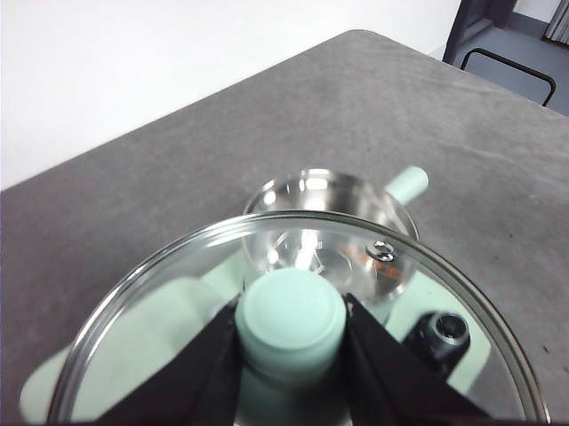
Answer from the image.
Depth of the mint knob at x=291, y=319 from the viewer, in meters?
0.104 meters

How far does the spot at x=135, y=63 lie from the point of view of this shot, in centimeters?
58.3 centimeters

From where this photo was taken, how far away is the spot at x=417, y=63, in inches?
33.9 inches

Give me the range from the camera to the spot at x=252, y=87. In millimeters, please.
750 millimeters

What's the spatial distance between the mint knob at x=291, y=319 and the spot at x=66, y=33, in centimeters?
53.2 centimeters

